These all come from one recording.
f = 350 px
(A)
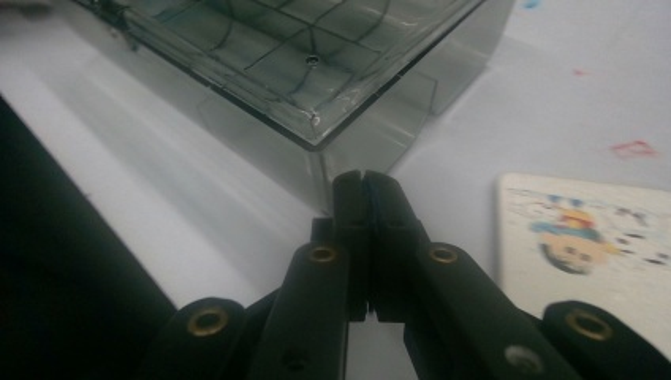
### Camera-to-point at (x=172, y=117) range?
That's 15.6 cm.

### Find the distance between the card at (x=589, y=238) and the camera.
That's 10.7 cm.

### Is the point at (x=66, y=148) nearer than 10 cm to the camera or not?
no

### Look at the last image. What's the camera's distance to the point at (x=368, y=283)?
That's 7.9 cm.

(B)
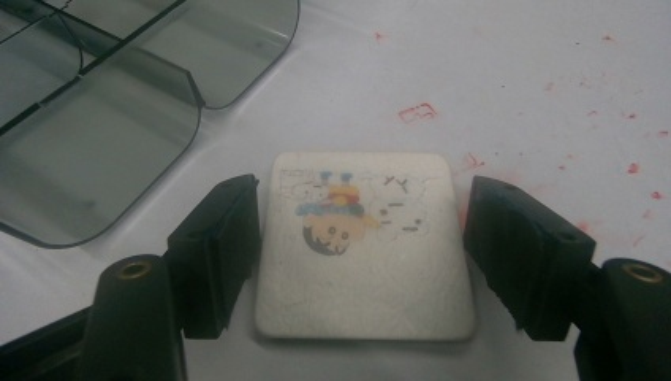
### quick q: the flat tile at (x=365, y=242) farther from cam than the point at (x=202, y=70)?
no

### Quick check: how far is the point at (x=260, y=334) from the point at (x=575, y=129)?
Close to 13.0 cm.

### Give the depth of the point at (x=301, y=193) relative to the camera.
10.7 cm from the camera.

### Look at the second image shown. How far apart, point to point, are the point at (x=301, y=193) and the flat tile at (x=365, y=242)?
Roughly 2.5 cm.

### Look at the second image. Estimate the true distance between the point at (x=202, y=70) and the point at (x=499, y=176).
Somewhere around 12.0 cm.

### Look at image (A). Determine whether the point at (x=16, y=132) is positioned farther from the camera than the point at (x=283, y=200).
yes

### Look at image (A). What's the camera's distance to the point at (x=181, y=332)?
5.4 cm or so.

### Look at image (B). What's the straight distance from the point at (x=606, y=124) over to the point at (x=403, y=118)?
The distance is about 7.7 cm.

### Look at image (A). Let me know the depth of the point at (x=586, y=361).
It's roughly 4.9 cm from the lens.

